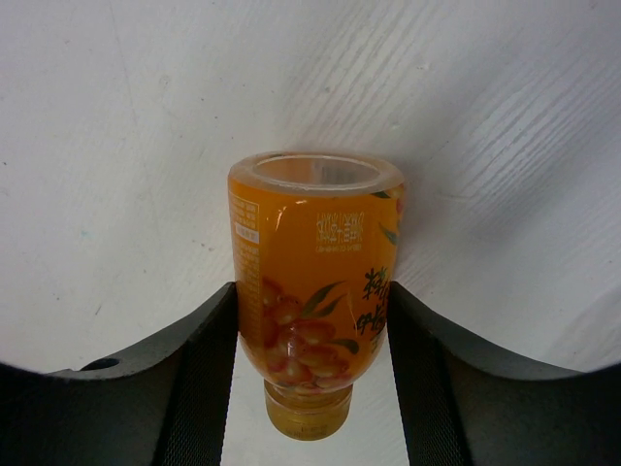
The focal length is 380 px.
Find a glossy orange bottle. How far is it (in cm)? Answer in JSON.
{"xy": [315, 217], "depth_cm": 10.7}
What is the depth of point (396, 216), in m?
0.13
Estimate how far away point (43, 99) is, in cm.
19.7
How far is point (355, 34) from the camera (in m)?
0.15
